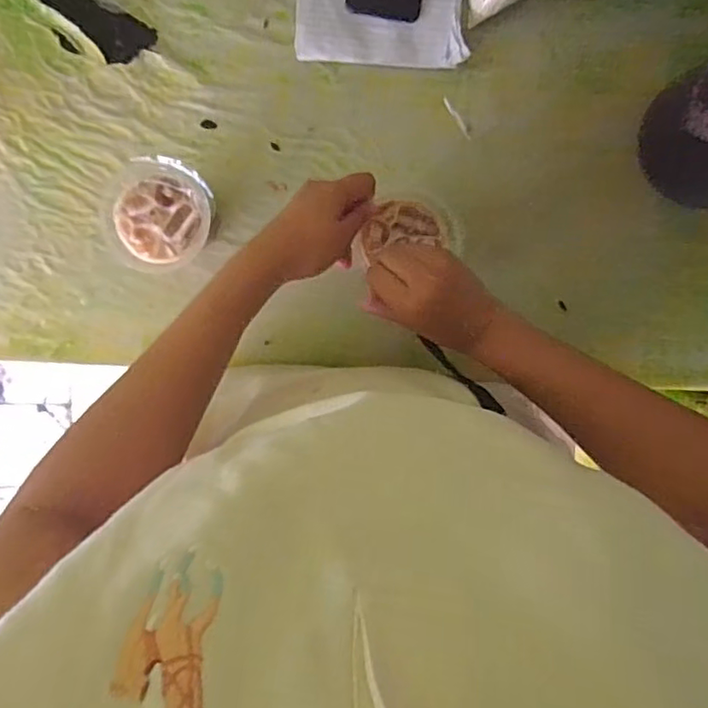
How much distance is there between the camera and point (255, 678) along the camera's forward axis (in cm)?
19.4

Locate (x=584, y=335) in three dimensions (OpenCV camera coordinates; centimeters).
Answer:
(24.9, -2.3, 63.6)

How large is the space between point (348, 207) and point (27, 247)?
36.0 cm

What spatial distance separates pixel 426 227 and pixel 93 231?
34.0 centimetres

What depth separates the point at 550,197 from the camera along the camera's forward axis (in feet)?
1.991

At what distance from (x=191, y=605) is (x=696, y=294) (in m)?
0.600

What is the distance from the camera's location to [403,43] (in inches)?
22.35

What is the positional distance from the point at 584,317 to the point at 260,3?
0.465 m

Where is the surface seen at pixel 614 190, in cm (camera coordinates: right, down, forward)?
(26.9, -17.0, 59.8)

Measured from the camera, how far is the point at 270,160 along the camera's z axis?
594 mm

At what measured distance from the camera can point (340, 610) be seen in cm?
20.8

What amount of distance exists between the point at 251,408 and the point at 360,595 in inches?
9.67

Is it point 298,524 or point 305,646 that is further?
point 298,524

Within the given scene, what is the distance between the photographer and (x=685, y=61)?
580 millimetres

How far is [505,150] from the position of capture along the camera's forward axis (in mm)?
596

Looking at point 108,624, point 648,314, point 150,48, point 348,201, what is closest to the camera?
point 108,624

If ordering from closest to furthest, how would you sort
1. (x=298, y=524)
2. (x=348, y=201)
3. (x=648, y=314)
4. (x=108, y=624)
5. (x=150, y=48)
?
(x=108, y=624)
(x=298, y=524)
(x=348, y=201)
(x=150, y=48)
(x=648, y=314)

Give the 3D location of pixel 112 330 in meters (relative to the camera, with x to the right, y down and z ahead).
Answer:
(-0.256, -0.028, 0.624)

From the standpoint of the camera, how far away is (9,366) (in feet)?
4.564

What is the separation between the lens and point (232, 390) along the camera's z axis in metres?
0.486

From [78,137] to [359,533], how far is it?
0.530 metres

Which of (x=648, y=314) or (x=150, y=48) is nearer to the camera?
(x=150, y=48)

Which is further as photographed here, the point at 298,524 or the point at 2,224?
the point at 2,224
